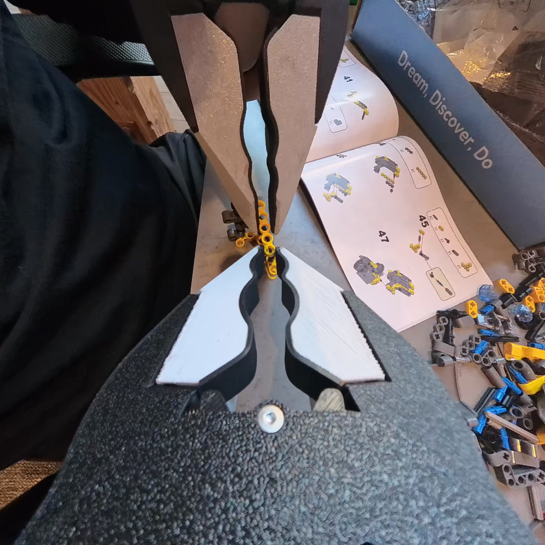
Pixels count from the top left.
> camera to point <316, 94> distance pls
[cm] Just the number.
11.4
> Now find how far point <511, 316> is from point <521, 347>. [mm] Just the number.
28
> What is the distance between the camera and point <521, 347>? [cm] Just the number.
19.1
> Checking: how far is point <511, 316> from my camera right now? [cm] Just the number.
20.4
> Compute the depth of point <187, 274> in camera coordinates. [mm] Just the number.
237
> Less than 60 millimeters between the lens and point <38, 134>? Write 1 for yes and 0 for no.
0
